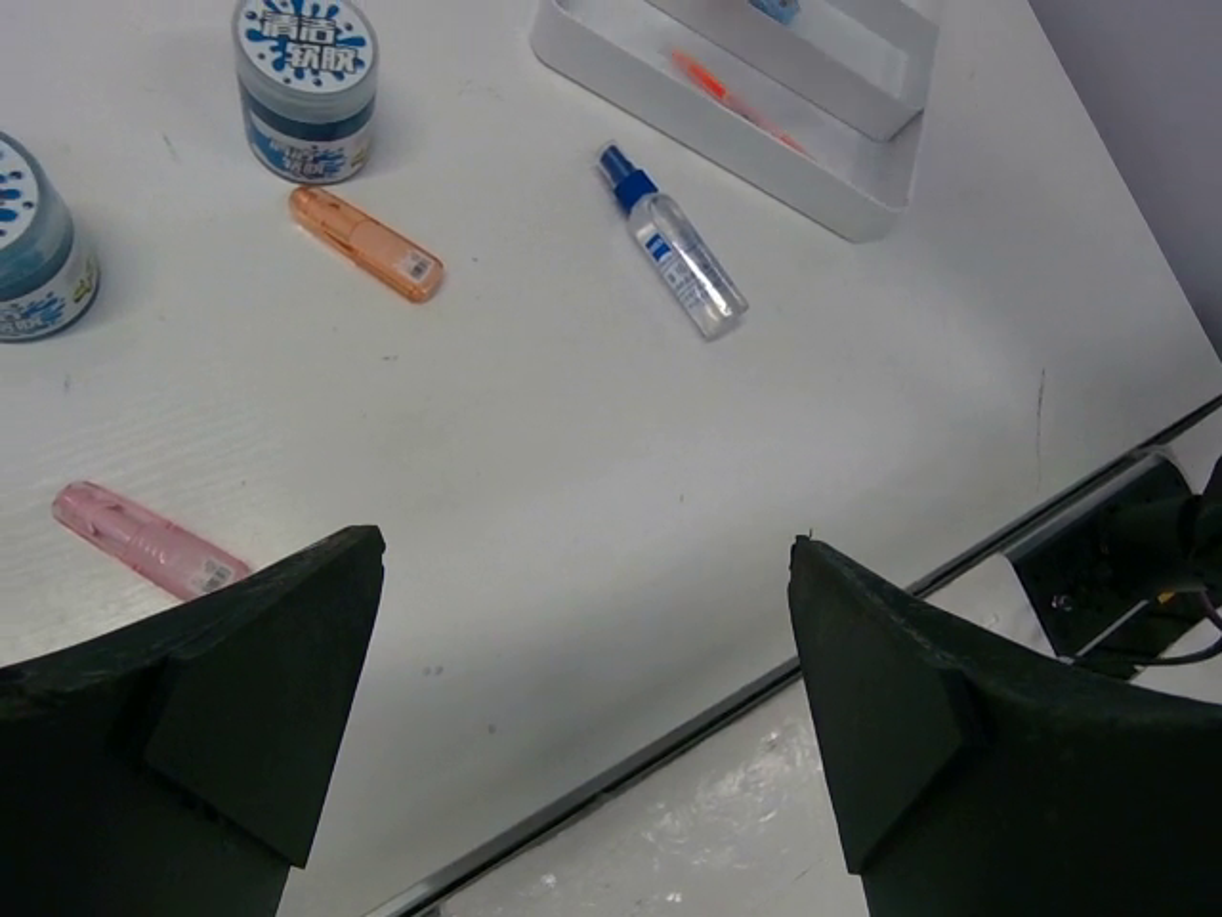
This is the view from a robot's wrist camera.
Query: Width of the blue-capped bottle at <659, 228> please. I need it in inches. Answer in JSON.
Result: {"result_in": 1.3}
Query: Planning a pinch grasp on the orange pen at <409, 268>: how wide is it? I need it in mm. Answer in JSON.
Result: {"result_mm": 25}
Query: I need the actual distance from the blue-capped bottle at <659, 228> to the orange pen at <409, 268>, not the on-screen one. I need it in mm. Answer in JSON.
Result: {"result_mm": 148}
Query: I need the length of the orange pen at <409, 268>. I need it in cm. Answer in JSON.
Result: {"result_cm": 8.7}
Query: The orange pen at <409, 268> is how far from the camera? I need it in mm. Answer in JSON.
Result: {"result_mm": 392}
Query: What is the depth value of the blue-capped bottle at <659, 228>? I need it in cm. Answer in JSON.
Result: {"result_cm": 44.3}
